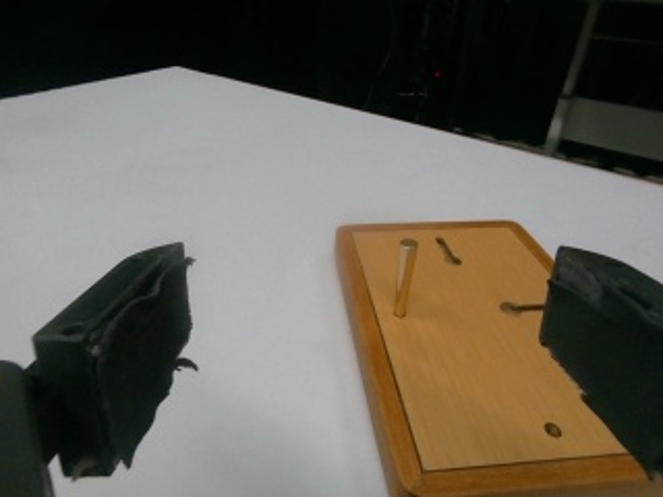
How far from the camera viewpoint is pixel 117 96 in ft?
1.881

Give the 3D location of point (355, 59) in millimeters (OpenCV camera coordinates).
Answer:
(90, -722, 1714)

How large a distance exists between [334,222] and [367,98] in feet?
5.089

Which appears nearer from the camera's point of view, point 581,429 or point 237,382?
point 581,429

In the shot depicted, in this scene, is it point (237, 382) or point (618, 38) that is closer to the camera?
point (237, 382)

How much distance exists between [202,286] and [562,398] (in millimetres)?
191

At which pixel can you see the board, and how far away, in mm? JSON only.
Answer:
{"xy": [473, 363], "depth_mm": 192}

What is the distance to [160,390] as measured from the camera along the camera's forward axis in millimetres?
81

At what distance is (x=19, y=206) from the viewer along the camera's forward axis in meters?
0.330

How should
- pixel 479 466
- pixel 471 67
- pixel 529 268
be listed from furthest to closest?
pixel 471 67 > pixel 529 268 > pixel 479 466

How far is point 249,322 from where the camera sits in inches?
9.44

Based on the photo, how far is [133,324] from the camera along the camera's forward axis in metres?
0.072

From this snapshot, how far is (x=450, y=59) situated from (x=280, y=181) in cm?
179.6

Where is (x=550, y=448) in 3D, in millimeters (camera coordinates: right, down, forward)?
(77, 71, 160)

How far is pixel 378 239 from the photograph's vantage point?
270mm

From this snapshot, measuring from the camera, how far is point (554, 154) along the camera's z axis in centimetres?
170.1

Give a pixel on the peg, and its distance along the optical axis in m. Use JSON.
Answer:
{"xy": [407, 278], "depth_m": 0.203}

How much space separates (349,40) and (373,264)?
1649mm

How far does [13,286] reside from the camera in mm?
254
